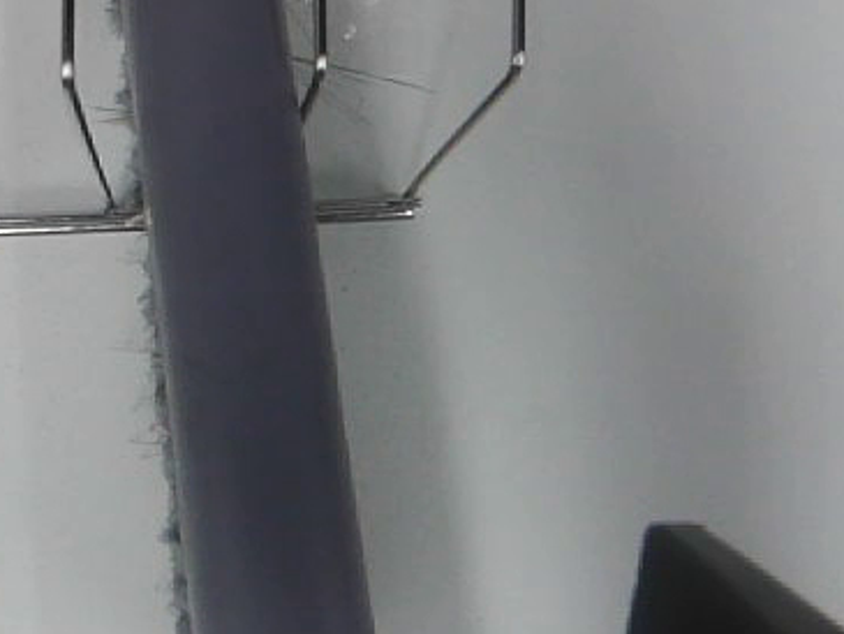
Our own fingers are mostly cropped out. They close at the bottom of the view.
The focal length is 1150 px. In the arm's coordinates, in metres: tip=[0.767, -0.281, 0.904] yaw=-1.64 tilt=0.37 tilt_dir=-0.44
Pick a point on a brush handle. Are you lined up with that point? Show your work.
Brush handle: at (267, 510)
Spot straight below the gripper: (234, 493)
Gap right in the image: about 0.005 m
Gap up in the image: about -0.003 m
Image right, in the arm's axes = (cos(yaw), sin(yaw)) = (cos(-1.64), sin(-1.64)) = (-0.069, -0.998)
Image up, in the arm's axes = (-sin(yaw), cos(yaw)) = (0.998, -0.069)
Move = gap right * image right + gap up * image up = 0.005 * (-0.069, -0.998) + (-0.003) * (0.998, -0.069) = (-0.003, -0.005) m
Goal = tip + move = (0.767, -0.281) + (-0.003, -0.005) = (0.764, -0.286) m
Distance to move = sqrt((-0.003)^2 + (-0.005)^2) = 0.006 m
Lined up (within 0.02 m)? 0.006 < 0.02, so yes
